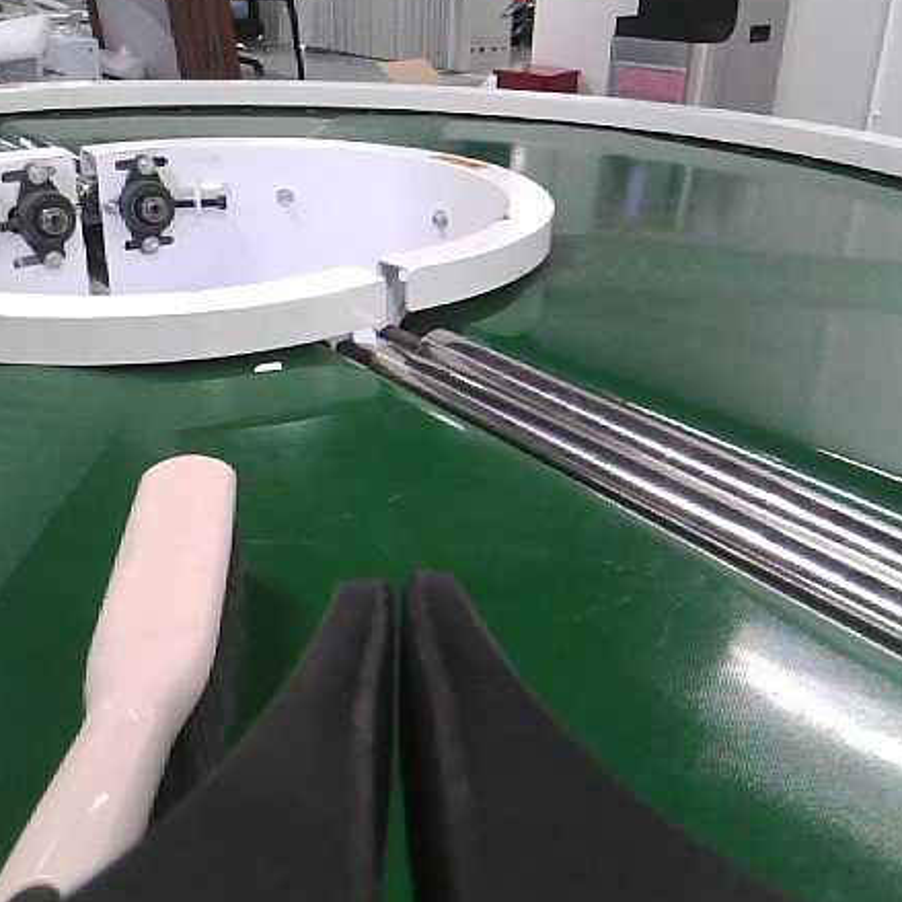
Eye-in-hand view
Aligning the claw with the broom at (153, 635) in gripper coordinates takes 6.8cm to the left and 10.3cm down.
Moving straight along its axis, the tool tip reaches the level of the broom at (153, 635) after 15.3cm.
